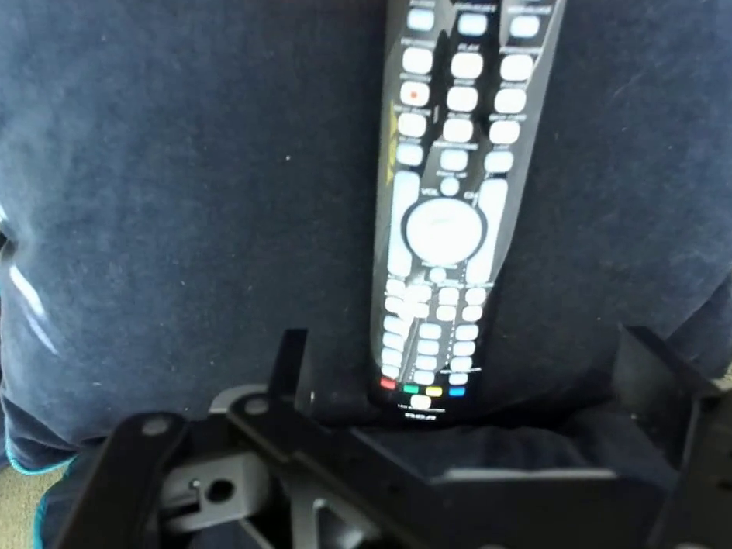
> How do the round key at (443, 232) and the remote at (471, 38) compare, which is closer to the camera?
The remote.
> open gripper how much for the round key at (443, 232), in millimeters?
Roughly 26 mm.
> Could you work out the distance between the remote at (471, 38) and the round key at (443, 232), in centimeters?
Roughly 6.3 cm.
